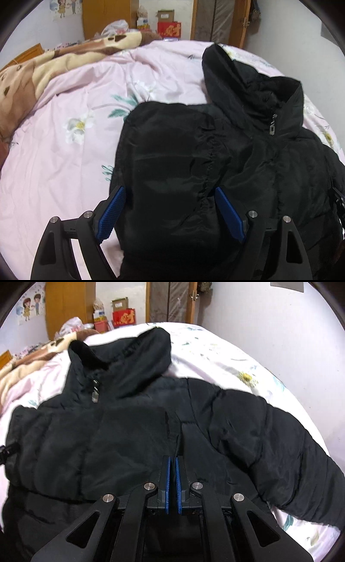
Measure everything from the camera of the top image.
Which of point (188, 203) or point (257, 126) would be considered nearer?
point (188, 203)

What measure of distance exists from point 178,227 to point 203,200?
31 millimetres

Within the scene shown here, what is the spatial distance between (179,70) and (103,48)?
1.617ft

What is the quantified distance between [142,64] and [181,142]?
414 millimetres

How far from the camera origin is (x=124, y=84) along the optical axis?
1.015 feet

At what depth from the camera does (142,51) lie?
0.44 m

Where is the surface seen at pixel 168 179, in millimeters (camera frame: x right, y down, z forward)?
(-3, 25, 113)

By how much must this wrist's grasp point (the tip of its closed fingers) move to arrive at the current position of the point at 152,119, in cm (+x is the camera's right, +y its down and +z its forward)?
(-2.0, -6.9, 1.1)

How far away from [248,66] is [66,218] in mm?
609

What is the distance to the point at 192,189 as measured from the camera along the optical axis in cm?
10.9

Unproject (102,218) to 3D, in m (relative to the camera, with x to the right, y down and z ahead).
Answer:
(-0.042, 0.042, 0.067)

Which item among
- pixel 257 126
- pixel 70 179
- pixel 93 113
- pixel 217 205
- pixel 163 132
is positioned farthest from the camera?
pixel 93 113

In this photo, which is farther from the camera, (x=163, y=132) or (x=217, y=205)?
(x=163, y=132)

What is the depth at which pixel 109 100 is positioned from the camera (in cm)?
25.6

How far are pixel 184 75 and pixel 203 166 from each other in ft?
1.07

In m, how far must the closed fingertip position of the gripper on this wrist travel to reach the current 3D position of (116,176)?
0.06

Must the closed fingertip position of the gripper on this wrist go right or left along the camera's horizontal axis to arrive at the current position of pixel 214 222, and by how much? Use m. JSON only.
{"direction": "right", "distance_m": 0.036}

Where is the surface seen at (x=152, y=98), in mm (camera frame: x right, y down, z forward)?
(-40, -113, 274)

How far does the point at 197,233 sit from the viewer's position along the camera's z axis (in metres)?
0.09

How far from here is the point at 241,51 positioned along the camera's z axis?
2.266 ft

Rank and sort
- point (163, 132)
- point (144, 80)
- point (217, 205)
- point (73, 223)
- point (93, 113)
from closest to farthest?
point (73, 223), point (217, 205), point (163, 132), point (93, 113), point (144, 80)

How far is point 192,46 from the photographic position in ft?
2.03

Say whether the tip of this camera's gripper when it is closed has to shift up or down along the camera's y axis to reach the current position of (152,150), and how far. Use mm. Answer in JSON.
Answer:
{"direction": "up", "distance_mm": 35}

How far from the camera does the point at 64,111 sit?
0.26 meters

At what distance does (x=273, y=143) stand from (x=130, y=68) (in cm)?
44.4

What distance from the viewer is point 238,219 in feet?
0.21
